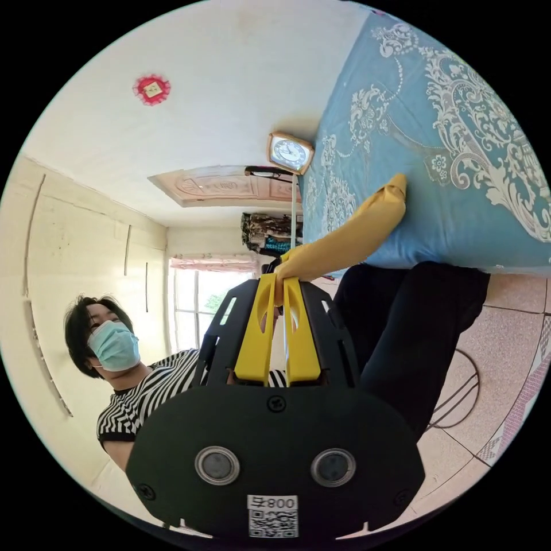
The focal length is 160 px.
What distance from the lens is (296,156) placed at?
1.282 metres

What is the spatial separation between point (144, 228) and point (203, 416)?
14.458ft

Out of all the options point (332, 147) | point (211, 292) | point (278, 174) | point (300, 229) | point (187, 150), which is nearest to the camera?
point (332, 147)

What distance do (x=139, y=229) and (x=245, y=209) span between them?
2.529m

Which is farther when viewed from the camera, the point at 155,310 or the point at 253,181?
the point at 155,310

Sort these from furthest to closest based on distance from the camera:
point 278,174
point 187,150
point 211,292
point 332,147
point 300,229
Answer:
1. point 211,292
2. point 300,229
3. point 278,174
4. point 187,150
5. point 332,147

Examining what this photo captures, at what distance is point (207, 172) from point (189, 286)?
333.1 centimetres

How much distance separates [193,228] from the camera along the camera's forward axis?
3.776 meters

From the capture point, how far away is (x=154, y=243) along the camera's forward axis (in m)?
3.328

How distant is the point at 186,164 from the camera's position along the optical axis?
1.456 m

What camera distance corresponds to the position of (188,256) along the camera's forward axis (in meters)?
3.880

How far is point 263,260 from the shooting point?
393.3cm

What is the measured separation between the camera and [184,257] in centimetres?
386.6

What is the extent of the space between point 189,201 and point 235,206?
38.06 inches

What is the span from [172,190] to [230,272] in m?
2.459

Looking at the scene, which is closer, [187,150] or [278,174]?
[187,150]

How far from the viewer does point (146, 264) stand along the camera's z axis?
10.337 feet

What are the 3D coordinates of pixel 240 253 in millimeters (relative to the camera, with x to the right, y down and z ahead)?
(-966, -694, 3965)

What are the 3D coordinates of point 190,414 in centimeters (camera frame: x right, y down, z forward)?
(-3.0, 4.5, 3.8)

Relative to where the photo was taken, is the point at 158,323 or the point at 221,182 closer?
the point at 221,182

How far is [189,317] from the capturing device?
4296 mm

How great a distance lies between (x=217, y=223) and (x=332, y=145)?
11.507 feet

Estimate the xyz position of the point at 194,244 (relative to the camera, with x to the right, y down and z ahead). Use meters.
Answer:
(-2.206, -0.966, 3.852)
